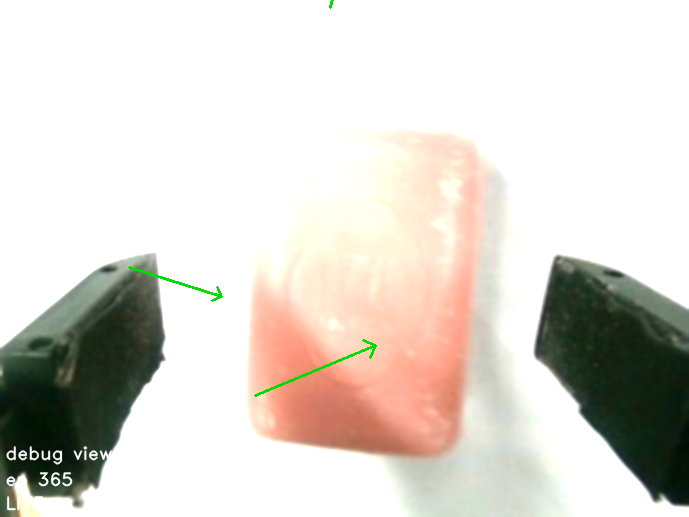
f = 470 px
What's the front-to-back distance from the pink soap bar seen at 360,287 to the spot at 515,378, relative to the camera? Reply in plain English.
Depth difference is 32mm.
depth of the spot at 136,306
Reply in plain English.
Roughly 77mm from the viewpoint.
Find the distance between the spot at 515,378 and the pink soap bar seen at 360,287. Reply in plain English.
Approximately 63mm.
